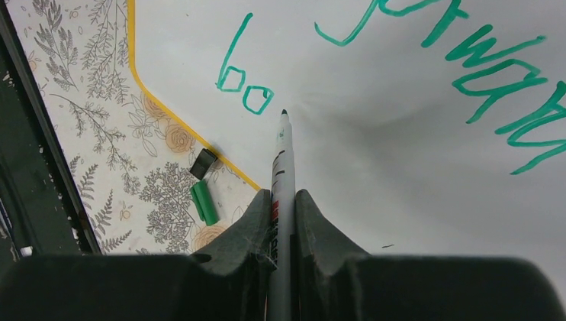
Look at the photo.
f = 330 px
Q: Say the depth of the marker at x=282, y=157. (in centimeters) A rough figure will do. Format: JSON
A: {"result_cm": 15}
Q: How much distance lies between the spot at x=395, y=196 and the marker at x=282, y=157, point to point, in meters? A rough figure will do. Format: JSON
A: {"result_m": 0.09}
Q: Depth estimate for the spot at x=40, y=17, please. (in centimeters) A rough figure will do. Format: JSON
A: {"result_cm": 32}
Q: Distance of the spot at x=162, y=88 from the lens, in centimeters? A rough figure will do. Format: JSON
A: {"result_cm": 27}
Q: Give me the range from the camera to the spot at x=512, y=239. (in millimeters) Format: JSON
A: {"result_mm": 170}
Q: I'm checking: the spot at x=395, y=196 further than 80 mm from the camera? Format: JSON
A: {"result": true}
